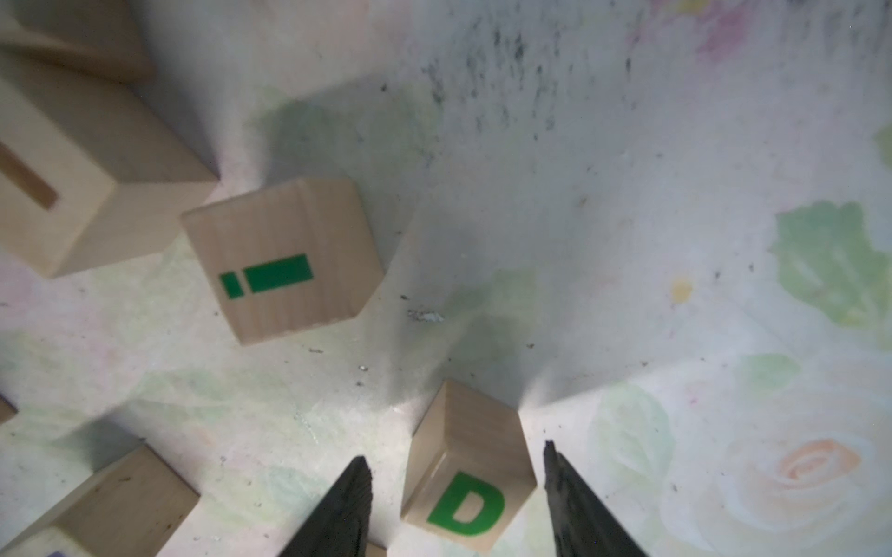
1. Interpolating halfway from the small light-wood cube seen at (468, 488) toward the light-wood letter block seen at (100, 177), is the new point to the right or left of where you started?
Left
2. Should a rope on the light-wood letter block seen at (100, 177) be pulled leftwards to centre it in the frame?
No
